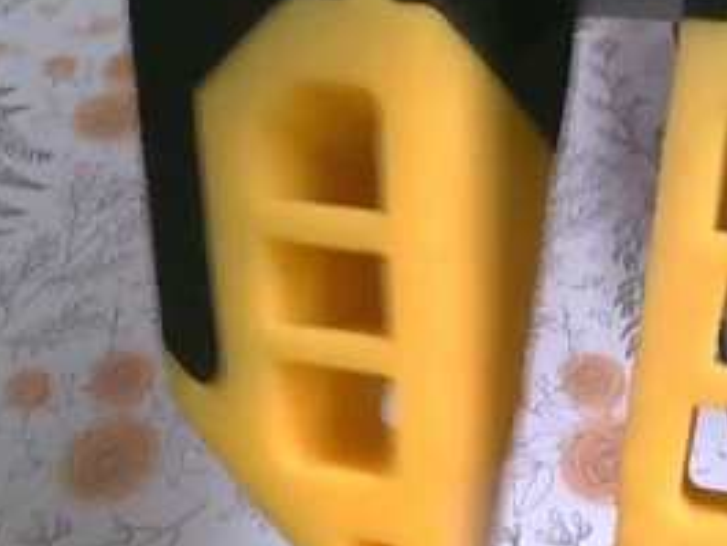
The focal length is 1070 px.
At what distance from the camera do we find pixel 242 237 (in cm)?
9.4

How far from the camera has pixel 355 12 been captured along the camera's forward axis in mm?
86

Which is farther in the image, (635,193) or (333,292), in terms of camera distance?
(635,193)

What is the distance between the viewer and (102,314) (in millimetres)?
512

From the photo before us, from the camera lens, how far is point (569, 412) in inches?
17.51

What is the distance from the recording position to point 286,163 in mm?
95

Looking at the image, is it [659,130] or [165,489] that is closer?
[165,489]

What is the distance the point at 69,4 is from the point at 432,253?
63.2cm

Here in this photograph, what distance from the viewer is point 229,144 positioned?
0.304 feet

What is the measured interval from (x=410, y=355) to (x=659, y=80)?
0.526 metres

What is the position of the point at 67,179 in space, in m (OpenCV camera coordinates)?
(-0.145, -0.046, 0.575)

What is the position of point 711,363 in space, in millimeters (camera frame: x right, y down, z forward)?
(28, 7, 82)

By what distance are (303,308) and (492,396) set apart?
2.1 cm

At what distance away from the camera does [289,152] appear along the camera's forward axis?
95 millimetres

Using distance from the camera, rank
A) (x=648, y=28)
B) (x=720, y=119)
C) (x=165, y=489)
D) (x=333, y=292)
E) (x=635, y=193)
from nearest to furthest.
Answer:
(x=720, y=119) → (x=333, y=292) → (x=165, y=489) → (x=635, y=193) → (x=648, y=28)

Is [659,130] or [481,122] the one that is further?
[659,130]

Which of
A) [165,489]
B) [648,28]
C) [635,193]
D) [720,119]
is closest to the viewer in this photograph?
[720,119]

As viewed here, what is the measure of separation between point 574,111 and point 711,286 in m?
0.505

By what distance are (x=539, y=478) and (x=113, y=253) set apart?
235mm

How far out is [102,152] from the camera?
587mm

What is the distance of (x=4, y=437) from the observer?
473 millimetres

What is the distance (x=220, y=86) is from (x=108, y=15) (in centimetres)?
60.6

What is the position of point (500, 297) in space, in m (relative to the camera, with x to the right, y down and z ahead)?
(0.014, 0.002, 0.107)
